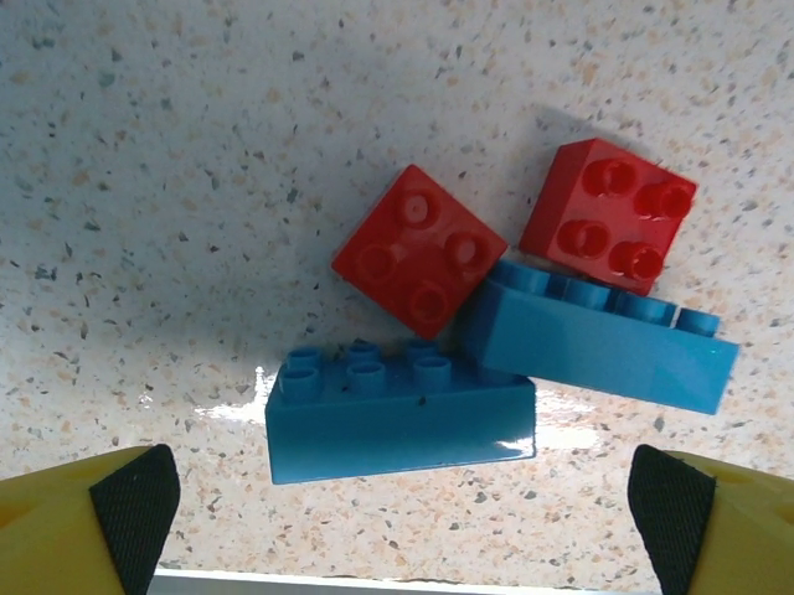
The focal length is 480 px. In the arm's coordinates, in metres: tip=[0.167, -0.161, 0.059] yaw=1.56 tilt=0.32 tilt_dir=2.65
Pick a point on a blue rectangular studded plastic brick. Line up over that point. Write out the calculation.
Blue rectangular studded plastic brick: pixel (398, 415)
Where the gripper would land: (391, 430)
Error right in the picture ≈ 0.002 m
Error up in the picture ≈ 0.003 m
Picture right, in the arm's axes = (cos(yaw), sin(yaw)) = (cos(1.56), sin(1.56)) = (0.011, 1.000)
Picture up, in the arm's axes = (-sin(yaw), cos(yaw)) = (-1.000, 0.011)
Move = error right × picture right + error up × picture up = 0.002 × (0.011, 1.000) + 0.003 × (-1.000, 0.011) = (-0.003, 0.002) m
Goal = tip + move = (0.167, -0.161) + (-0.003, 0.002) = (0.164, -0.159) m
Length of the move = √((-0.003)² + 0.002²) = 0.004 m
Lined up to begin with (within 0.02 m)? 0.004 < 0.02, so yes
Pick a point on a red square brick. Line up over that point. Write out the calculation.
Red square brick: pixel (419, 252)
Where the gripper would land: (391, 430)
Error right in the picture ≈ 0.009 m
Error up in the picture ≈ 0.040 m
Picture right, in the arm's axes = (cos(yaw), sin(yaw)) = (cos(1.56), sin(1.56)) = (0.011, 1.000)
Picture up, in the arm's axes = (-sin(yaw), cos(yaw)) = (-1.000, 0.011)
Move = error right × picture right + error up × picture up = 0.009 × (0.011, 1.000) + 0.040 × (-1.000, 0.011) = (-0.040, 0.009) m
Goal = tip + move = (0.167, -0.161) + (-0.040, 0.009) = (0.127, -0.152) m
Length of the move = √((-0.040)² + 0.009²) = 0.041 m
Lined up to begin with (within 0.02 m)? 0.041 ≥ 0.02, so no
